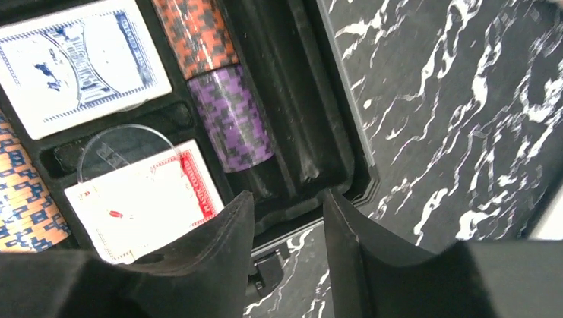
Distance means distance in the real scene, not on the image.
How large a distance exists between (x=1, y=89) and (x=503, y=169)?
428 millimetres

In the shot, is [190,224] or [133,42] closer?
[133,42]

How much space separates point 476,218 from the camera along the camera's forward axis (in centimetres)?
33.7

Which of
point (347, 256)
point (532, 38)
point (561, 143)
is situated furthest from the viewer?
point (561, 143)

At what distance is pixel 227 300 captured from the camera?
10.3 centimetres

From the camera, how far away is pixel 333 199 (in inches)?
5.14

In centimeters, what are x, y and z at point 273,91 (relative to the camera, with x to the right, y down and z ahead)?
(-0.6, -5.3, 26.0)

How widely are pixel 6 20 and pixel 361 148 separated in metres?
0.24

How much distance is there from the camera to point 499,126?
32.6 cm

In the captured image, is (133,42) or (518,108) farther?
(518,108)

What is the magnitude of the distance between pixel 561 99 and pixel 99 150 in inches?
17.33

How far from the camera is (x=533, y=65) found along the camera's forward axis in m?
0.32

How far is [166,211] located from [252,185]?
6.7 centimetres

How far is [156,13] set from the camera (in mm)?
212

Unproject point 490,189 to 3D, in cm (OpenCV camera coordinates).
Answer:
(21.9, 3.2, 33.5)

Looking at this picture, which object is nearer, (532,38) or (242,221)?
(242,221)

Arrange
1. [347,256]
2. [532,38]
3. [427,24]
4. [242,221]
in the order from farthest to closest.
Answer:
1. [532,38]
2. [427,24]
3. [242,221]
4. [347,256]

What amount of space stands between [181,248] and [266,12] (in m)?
0.21

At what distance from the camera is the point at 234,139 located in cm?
22.2

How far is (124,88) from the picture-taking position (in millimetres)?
216

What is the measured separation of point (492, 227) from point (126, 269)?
39.4 cm

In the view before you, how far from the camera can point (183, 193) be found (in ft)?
0.77

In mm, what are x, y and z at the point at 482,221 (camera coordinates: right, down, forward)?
(212, 67, 340)
